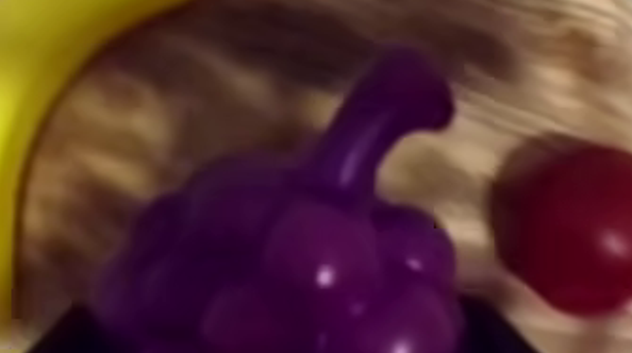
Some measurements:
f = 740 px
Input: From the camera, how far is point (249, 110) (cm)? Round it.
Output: 22 cm
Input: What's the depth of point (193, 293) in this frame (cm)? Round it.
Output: 10 cm
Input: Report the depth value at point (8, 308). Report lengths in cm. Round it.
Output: 21 cm
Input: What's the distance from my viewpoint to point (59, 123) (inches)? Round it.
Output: 9 in
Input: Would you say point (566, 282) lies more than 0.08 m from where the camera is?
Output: yes
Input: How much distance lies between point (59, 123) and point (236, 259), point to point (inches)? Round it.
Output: 6 in
